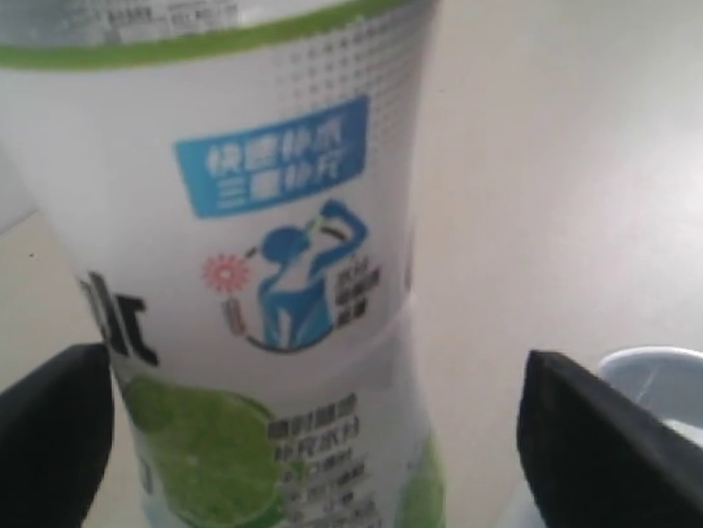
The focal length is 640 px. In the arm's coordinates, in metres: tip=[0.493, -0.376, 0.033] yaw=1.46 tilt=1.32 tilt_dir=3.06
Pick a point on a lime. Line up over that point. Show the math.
Lime: pixel (213, 458)
Going straight down, the gripper lands: below the image
Offset right in the image ≈ -0.019 m
Offset up in the image ≈ -0.013 m (measured parallel to the ground, though from here the point appears above the landing spot)
Image right, in the arm's axes = (cos(yaw), sin(yaw)) = (cos(1.46), sin(1.46)) = (0.111, 0.994)
Image up, in the arm's axes = (-sin(yaw), cos(yaw)) = (-0.994, 0.111)
Move = offset right × image right + offset up × image up = -0.019 × (0.111, 0.994) + (-0.013) × (-0.994, 0.111) = (0.011, -0.020) m
Target = tip + move = (0.493, -0.376) + (0.011, -0.020) = (0.504, -0.396) m
Length of the move = √(0.011² + (-0.020)²) = 0.023 m
Lined up already (within 0.02 m)? 0.023 ≥ 0.02, so no
